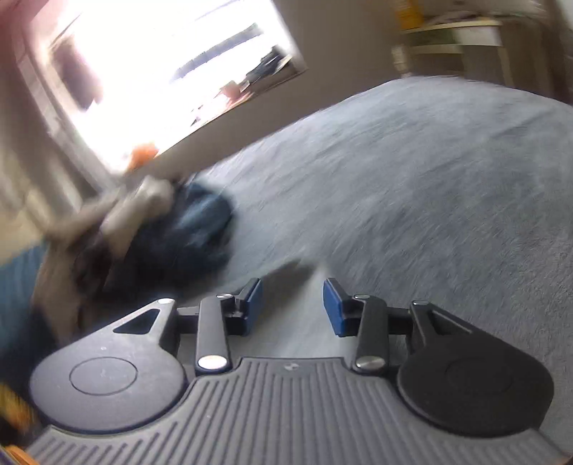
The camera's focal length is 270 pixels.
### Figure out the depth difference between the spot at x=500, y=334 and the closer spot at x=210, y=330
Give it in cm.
about 8.7 cm

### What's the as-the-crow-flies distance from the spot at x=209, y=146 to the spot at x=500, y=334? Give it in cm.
about 187.6 cm

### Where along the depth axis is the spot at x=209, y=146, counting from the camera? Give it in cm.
about 174.9 cm

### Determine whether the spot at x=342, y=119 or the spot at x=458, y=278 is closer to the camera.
the spot at x=458, y=278

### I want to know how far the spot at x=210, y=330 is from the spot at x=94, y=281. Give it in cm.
about 41.9 cm

